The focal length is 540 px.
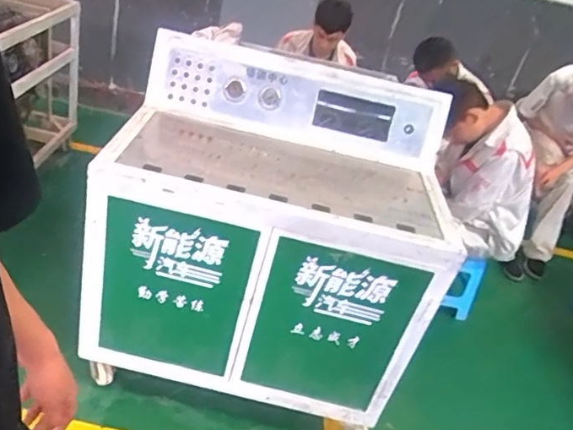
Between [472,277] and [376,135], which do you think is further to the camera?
[472,277]

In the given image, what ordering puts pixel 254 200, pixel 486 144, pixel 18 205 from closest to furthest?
pixel 18 205, pixel 254 200, pixel 486 144

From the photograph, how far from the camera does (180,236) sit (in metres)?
1.527

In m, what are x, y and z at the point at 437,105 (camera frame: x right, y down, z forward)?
(0.515, -0.373, 1.981)

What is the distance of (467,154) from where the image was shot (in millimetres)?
2435

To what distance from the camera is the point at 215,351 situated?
171.1cm

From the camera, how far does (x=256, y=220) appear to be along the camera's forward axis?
1507 millimetres

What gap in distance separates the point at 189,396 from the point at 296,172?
885mm

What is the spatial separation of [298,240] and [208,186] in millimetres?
290

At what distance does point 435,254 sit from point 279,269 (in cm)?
42.6

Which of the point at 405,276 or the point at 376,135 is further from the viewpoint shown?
the point at 376,135

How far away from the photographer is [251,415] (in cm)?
188.3

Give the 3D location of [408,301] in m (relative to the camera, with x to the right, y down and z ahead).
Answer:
(0.344, 0.248, 1.569)

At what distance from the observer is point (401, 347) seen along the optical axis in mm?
1659

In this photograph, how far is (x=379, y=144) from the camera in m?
1.971

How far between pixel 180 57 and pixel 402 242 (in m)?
1.015

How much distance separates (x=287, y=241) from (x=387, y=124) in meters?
0.702

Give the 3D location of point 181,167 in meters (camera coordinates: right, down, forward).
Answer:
(-0.309, -0.138, 1.586)

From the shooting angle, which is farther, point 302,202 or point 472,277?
point 472,277

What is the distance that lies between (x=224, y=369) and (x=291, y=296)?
36.3 centimetres

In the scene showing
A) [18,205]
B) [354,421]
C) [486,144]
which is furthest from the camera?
[486,144]

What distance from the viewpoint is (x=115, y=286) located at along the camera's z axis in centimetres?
161.4

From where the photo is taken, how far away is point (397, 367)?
5.594 ft
